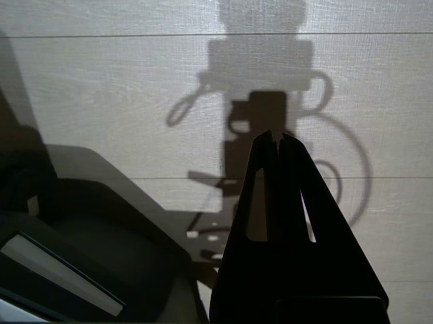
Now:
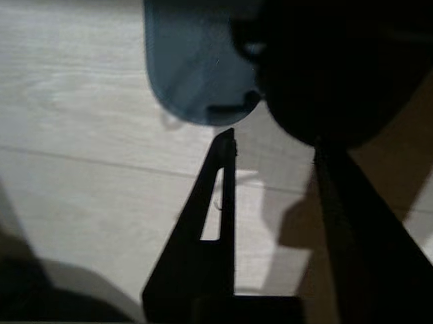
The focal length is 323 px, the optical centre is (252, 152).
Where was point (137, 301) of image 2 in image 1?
[125, 175]
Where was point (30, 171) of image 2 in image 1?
[43, 55]
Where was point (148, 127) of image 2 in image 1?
[125, 0]
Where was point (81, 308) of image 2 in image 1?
[80, 198]
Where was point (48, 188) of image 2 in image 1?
[56, 69]
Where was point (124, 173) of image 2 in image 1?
[111, 43]
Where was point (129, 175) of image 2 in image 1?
[114, 43]
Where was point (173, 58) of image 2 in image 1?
out of view
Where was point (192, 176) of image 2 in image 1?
[156, 36]
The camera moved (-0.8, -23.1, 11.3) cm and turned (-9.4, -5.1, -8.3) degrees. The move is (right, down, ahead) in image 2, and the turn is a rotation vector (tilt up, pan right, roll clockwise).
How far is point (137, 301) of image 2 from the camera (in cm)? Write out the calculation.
In image 1: (125, 175)
Lens distortion: small
With the camera's turn undone = (125, 175) rotated by (9.4, 5.1, 8.3) degrees = (158, 106)
Parallax in y = 106 - 301 = -195 px
Pixels from centre = 106 - 152 = -46 px
Depth = (focal length * move down - pixels from centre * move ahead) / parallax = (323 * (-23.1) - (-46) * 11.3) / (-195) = (-7461.3 - (-519.8)) / (-195) = -6941.5 / (-195) = 35.6 cm
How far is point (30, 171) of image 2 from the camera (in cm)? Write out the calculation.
In image 1: (43, 55)
Lens distortion: small
With the camera's turn undone = (43, 55) rotated by (9.4, 5.1, 8.3) degrees = (88, -28)
Parallax in y = -28 - 171 = -199 px
Pixels from centre = -28 - 152 = -180 px
Depth = (focal length * move down - pixels from centre * move ahead) / parallax = (323 * (-23.1) - (-180) * 11.3) / (-199) = (-7461.3 - (-2034)) / (-199) = -5427.3 / (-199) = 27.3 cm
